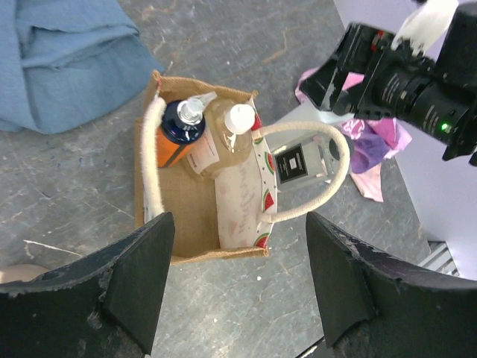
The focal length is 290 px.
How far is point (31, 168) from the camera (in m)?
0.38
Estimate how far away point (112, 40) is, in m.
0.43
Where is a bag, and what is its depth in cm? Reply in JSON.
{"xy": [194, 223], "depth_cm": 46.0}
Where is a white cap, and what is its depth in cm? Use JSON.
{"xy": [240, 117], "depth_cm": 32.5}
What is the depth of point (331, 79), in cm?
34.5
